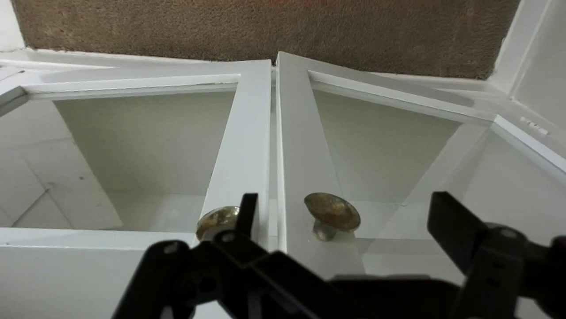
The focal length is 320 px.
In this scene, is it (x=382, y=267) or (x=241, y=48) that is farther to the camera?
(x=241, y=48)

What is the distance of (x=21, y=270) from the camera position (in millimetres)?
351

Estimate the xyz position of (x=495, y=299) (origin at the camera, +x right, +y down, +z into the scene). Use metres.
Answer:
(0.050, 0.033, 0.077)

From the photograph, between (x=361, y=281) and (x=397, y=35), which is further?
(x=397, y=35)

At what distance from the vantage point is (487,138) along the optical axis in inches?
26.10

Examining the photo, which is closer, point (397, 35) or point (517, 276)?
point (517, 276)

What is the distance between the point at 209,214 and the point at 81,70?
57.2 cm

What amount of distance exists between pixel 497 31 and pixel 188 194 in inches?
31.44

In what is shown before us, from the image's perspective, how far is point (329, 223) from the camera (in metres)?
0.22

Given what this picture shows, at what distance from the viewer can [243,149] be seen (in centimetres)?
33.6

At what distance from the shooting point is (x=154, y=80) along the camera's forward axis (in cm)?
57.3

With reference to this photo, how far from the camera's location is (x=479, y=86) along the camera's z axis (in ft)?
2.49

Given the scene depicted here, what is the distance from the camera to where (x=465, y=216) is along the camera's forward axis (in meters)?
0.13

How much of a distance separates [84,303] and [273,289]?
1.332ft

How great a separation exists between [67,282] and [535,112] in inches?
33.08

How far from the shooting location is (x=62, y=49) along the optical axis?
0.70 metres

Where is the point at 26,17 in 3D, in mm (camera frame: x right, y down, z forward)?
(-528, -293, 663)

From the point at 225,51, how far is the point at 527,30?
0.64 m

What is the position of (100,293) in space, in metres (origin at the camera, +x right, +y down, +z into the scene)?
(-0.213, 0.153, 0.376)

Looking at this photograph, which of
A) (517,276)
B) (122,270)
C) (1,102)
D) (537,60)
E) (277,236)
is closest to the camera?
(517,276)

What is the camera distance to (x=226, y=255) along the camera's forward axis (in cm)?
10.5

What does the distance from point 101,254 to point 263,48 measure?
528 mm

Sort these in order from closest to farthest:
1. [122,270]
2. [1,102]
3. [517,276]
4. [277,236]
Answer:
[517,276]
[277,236]
[122,270]
[1,102]
